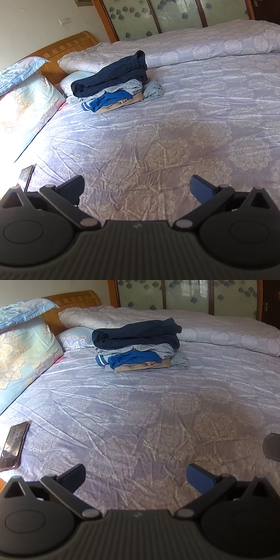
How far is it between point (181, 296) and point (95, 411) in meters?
2.157

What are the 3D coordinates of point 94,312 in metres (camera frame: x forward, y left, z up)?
(1.128, 0.389, 0.944)

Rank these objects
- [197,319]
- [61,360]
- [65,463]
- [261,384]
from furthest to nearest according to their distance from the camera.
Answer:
[197,319] → [61,360] → [261,384] → [65,463]

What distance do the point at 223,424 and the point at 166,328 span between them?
373 millimetres

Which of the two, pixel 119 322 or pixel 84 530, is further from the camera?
pixel 119 322

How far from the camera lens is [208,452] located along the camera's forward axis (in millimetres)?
285

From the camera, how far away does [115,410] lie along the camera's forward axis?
0.407 meters

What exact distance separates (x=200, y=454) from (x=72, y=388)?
458 mm

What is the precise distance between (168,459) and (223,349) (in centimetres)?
75.2

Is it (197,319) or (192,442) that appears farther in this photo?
(197,319)

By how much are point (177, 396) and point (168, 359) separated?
0.593 feet

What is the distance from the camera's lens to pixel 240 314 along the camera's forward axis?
1489mm

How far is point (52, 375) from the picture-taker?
64.4 cm

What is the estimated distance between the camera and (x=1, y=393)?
455 mm

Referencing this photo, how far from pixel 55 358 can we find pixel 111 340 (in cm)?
45.1

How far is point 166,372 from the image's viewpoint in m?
0.540

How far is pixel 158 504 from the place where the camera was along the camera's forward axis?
0.219 metres

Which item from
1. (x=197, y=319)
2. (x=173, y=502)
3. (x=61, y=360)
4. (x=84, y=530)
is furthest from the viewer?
(x=197, y=319)

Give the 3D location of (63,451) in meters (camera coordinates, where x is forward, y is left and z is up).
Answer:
(0.313, 0.163, -0.066)

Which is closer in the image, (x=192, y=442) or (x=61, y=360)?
(x=192, y=442)

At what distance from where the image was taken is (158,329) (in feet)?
1.570

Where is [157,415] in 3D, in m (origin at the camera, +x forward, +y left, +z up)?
(0.377, -0.041, 0.009)

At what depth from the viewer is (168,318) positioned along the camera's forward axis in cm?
104.9
